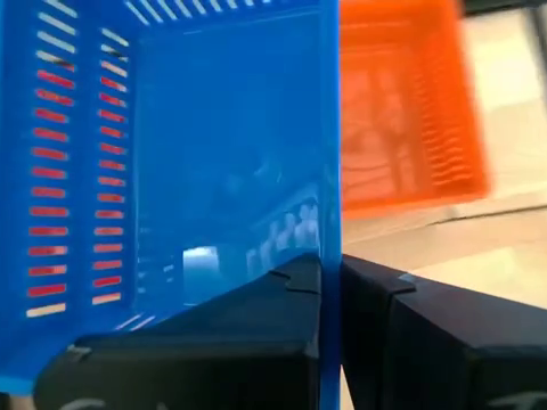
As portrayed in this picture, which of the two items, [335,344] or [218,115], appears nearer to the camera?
[335,344]

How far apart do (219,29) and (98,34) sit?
0.053 meters

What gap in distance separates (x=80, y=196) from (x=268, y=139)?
0.081m

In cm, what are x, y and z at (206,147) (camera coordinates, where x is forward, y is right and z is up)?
(16.8, -3.0, 2.6)

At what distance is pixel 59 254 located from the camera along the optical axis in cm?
14.2

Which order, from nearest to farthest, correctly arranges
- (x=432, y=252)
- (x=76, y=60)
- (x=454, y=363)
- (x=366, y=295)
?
(x=454, y=363)
(x=366, y=295)
(x=76, y=60)
(x=432, y=252)

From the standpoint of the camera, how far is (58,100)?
0.481 ft

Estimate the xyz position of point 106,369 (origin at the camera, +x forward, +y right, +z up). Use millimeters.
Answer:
(33, -15, -15)

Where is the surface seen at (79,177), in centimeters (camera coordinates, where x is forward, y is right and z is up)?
(15.3, -7.9, 1.1)

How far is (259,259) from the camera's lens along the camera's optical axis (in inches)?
5.99

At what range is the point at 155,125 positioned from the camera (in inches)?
6.93

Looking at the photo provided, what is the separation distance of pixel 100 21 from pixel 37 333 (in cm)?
13.2

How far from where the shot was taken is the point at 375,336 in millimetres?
63

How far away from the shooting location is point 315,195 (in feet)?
0.487

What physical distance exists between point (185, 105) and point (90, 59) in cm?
4.2

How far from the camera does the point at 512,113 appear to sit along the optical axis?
1.315 feet

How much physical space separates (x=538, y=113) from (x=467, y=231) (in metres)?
0.165

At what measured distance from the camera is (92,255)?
15.4 cm

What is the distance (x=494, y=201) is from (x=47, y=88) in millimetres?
408

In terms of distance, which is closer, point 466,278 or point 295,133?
point 295,133

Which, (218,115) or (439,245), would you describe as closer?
(218,115)

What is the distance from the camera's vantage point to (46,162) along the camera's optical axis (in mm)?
140

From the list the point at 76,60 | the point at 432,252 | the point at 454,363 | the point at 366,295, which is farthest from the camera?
the point at 432,252
